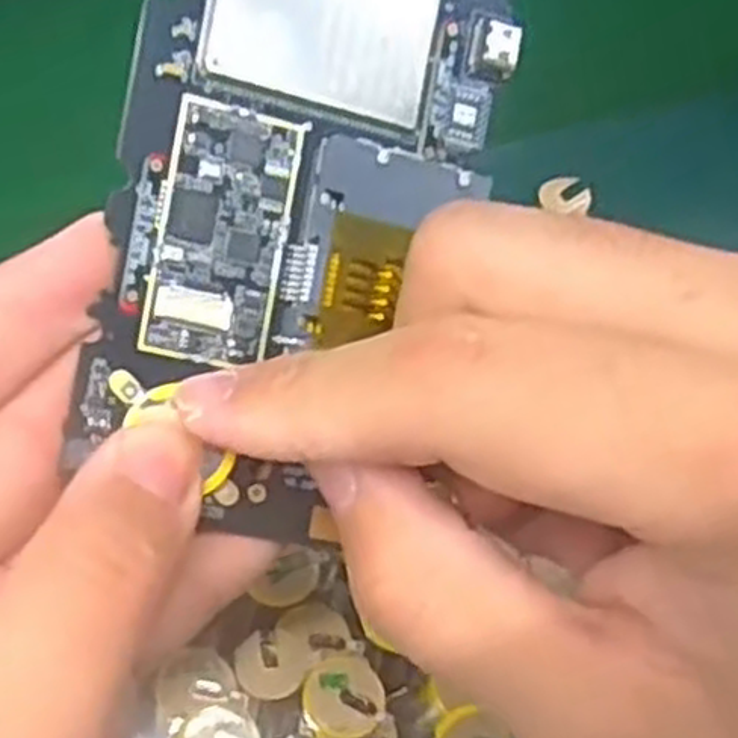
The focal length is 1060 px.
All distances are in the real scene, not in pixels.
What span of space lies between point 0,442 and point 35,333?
1.9cm

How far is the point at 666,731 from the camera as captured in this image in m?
0.162

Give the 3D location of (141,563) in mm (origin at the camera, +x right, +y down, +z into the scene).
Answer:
(-34, 29, 154)

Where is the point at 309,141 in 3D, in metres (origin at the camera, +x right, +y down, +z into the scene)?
(-0.011, -0.040, 0.195)

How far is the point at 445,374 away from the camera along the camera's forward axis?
0.153 meters

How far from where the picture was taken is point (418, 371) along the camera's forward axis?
155 mm

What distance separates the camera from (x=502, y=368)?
150mm

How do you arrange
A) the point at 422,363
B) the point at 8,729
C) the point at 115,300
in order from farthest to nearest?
the point at 115,300, the point at 422,363, the point at 8,729

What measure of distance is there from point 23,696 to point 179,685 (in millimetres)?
121

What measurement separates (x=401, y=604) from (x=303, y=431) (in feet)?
0.103

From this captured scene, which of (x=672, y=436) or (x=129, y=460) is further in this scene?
(x=129, y=460)

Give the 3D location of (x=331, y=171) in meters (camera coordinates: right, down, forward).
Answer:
(-0.007, -0.035, 0.194)

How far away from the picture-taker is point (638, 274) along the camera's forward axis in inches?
6.43

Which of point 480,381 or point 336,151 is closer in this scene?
point 480,381

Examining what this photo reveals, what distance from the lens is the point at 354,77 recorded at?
0.654 ft

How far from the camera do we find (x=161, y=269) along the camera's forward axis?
18.4cm

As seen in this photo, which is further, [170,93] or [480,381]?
[170,93]

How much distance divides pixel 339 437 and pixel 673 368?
47 millimetres

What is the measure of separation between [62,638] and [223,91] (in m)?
0.100

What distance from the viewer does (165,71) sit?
0.609ft

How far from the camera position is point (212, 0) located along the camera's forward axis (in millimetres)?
190

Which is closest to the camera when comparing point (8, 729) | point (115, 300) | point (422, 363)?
point (8, 729)
